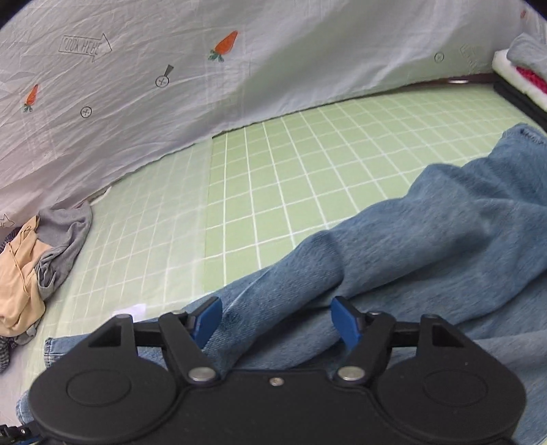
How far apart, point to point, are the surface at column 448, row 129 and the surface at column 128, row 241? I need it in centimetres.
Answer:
Approximately 55.1 cm
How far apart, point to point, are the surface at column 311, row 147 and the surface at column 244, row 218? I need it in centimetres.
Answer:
Approximately 16.1 cm
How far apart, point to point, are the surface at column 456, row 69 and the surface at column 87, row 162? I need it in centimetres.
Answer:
Approximately 89.2 cm
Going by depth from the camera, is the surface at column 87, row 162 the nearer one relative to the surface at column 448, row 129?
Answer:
No
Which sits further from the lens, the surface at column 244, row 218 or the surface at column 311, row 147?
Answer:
The surface at column 311, row 147
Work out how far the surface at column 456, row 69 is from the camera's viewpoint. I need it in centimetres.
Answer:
Approximately 38.3 cm
